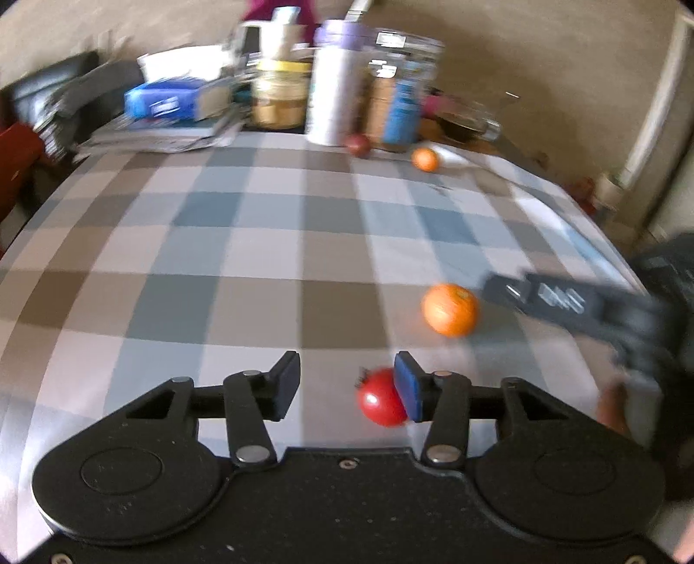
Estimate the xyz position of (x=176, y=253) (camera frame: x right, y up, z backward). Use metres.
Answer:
(-0.151, 0.025, -0.252)

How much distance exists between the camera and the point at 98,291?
208 millimetres

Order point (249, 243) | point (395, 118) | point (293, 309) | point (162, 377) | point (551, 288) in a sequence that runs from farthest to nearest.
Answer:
point (395, 118) > point (249, 243) > point (293, 309) > point (162, 377) > point (551, 288)

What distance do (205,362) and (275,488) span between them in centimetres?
16.2

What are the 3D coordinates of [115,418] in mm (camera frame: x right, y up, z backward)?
(-59, -34, -60)

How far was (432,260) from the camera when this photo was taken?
11.88 inches

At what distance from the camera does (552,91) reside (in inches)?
53.53

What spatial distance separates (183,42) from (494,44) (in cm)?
154.0

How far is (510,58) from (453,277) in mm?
1694

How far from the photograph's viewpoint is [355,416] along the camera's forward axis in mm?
185

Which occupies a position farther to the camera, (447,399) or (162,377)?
(162,377)

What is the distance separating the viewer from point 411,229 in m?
0.332

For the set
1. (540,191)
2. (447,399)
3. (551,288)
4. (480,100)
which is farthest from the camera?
(480,100)

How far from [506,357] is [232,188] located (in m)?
0.321

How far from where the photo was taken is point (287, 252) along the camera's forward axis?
0.906 ft

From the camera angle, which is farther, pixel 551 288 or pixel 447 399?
pixel 551 288

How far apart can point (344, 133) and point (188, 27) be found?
136.3 centimetres

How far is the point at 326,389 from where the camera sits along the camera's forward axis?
19.4cm

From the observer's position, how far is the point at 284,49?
447mm

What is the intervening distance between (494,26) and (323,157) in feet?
5.016

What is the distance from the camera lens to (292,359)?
129mm

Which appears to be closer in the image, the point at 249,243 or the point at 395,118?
the point at 249,243

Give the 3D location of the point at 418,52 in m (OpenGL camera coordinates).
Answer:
(0.096, 0.321, -0.361)
